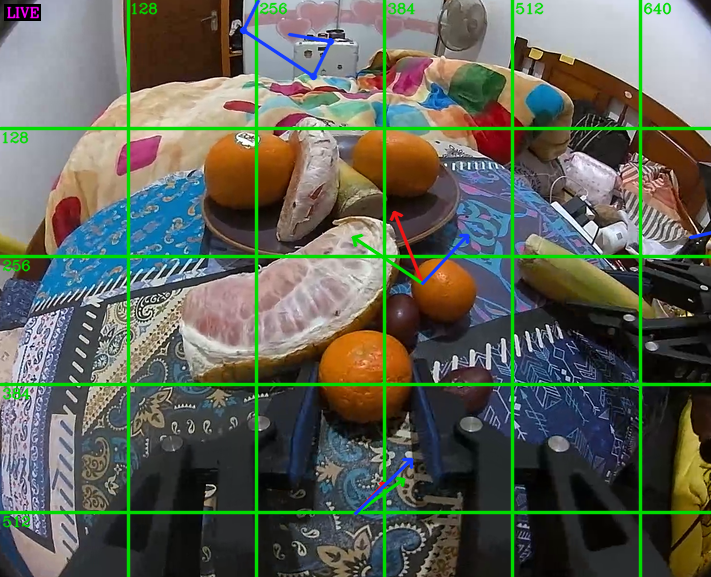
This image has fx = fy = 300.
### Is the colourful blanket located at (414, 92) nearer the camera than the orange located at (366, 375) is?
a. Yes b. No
b

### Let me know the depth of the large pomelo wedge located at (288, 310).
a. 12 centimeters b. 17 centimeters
a

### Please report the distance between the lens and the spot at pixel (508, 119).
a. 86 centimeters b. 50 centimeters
b

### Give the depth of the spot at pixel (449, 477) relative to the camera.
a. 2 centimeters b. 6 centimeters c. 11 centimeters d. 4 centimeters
b

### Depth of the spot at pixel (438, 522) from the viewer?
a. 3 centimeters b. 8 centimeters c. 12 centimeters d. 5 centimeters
b

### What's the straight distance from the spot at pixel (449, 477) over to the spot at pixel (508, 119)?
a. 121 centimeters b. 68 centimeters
b

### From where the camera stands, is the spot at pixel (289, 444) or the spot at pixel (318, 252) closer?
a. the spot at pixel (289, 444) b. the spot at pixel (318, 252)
a

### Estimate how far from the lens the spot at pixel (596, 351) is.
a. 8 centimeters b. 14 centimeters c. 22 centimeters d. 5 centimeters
b

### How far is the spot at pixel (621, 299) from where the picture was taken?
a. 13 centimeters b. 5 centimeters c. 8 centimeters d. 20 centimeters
a

